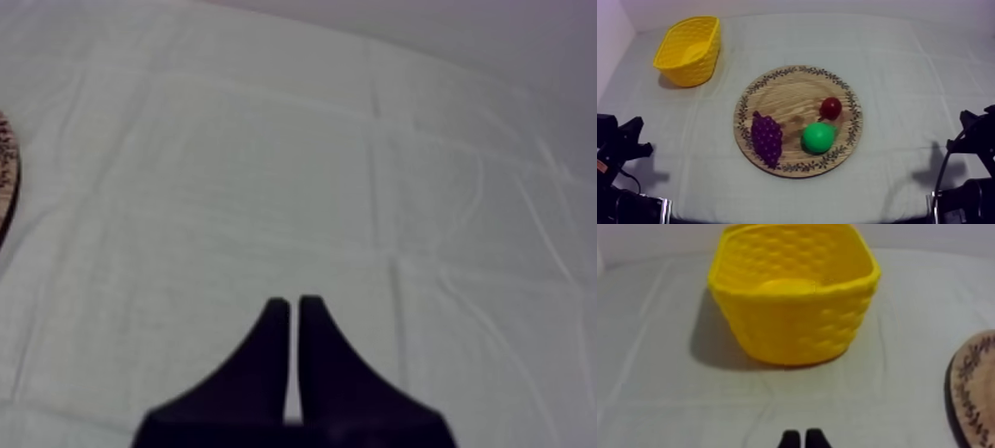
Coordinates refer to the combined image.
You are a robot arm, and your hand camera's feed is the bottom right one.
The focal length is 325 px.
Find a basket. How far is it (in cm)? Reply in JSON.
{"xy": [793, 307], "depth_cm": 31.8}
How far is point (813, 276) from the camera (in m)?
0.52
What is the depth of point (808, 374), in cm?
39.5
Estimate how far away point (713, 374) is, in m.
0.40
